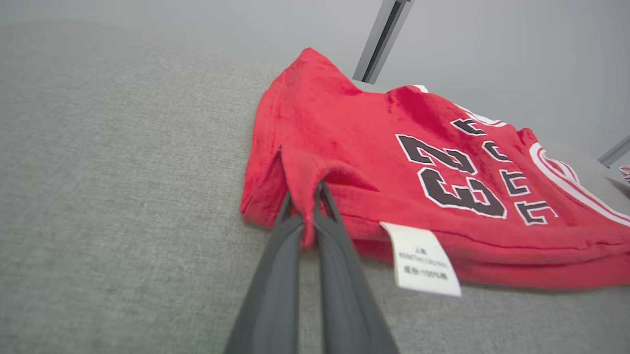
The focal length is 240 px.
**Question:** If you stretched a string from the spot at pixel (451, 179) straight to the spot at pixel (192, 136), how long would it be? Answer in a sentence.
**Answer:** That's roughly 8.8 in.

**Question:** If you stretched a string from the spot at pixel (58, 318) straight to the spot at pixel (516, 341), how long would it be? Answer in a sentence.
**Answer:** That's roughly 9.0 in.

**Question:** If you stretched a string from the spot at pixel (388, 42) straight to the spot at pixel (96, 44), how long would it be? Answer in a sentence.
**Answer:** That's roughly 23.9 in.

